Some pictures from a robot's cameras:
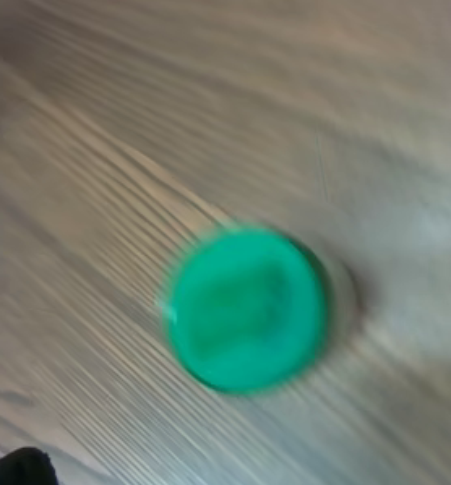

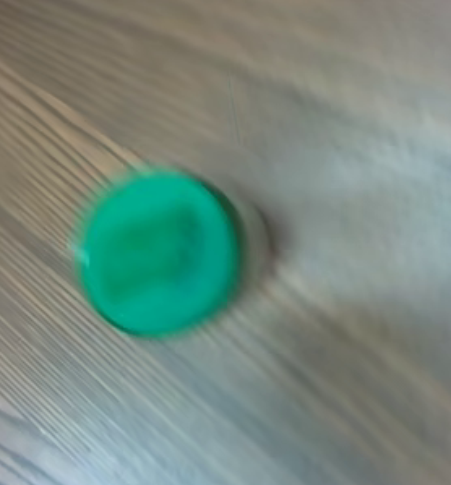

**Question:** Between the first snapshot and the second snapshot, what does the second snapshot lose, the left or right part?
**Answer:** left

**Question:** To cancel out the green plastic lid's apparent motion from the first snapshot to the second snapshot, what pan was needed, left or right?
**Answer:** left

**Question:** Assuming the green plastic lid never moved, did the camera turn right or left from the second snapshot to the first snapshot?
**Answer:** left

